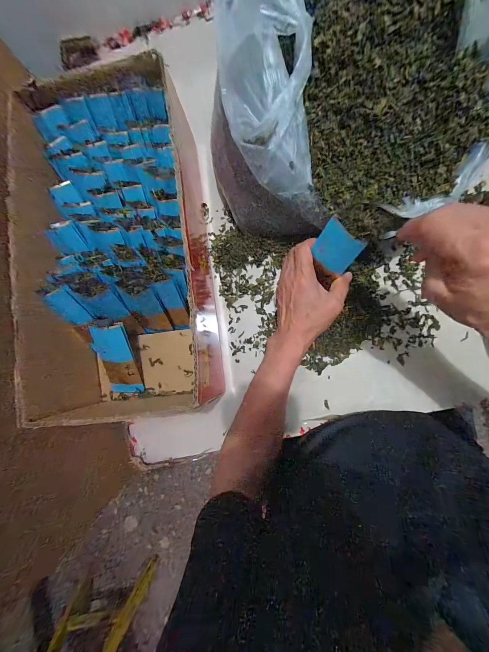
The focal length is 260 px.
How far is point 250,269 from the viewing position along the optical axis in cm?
43.5

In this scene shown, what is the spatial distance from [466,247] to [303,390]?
0.906 ft

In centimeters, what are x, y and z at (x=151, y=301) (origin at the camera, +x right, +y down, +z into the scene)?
(-12.4, -3.2, 35.0)

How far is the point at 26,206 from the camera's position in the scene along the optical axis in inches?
14.83

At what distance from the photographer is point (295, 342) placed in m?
0.34

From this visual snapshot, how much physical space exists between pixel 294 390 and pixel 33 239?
0.45 m

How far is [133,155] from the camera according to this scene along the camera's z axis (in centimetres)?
36.9

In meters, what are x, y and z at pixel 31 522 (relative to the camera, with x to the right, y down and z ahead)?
(-0.237, 0.220, 0.286)

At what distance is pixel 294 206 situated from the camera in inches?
13.18

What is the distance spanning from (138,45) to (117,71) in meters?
0.29

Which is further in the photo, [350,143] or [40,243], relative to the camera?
[40,243]

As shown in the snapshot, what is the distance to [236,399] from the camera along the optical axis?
41.3cm

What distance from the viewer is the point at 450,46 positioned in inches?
11.57

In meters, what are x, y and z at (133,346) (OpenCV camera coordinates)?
(-0.172, 0.033, 0.402)

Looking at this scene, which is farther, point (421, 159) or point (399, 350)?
point (399, 350)

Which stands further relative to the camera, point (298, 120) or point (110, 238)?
point (110, 238)

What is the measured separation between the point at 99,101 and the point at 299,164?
29.9cm

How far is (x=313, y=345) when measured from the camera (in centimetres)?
40.0

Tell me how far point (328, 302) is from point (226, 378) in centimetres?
20.1

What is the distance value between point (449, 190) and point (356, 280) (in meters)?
0.15

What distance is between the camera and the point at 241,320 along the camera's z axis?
0.43 meters
